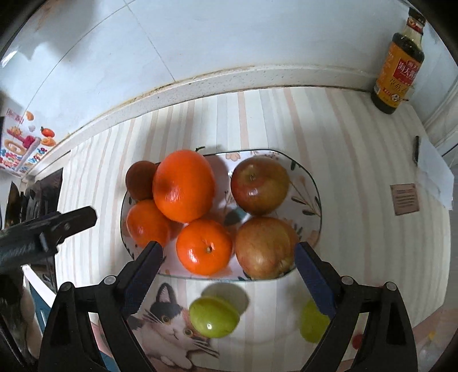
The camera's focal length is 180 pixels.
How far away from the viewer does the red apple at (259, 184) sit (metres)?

0.171 metres.

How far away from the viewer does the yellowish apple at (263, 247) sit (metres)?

0.149 metres.

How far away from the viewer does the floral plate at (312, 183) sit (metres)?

0.194 metres.

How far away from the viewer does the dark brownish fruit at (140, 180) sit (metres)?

0.208 metres.

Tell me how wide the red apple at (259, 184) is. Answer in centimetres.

6.1 centimetres.

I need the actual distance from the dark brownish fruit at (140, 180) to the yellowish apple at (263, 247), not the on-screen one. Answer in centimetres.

16.8 centimetres.

